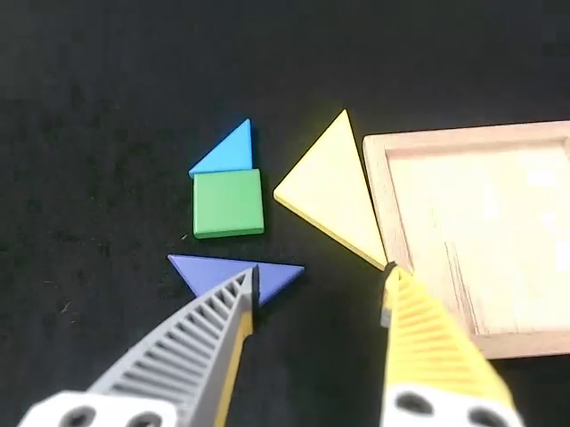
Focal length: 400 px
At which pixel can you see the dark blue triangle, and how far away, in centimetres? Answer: (x=209, y=269), 19.5 cm
